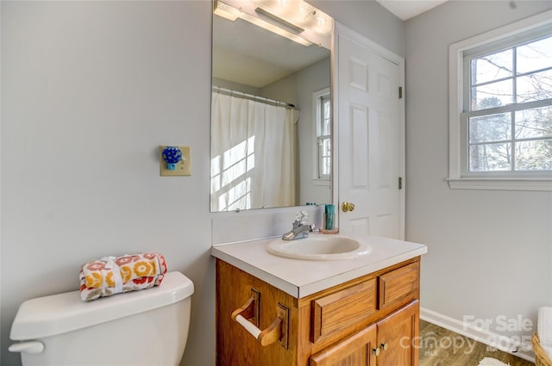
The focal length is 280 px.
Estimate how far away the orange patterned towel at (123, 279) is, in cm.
87.5
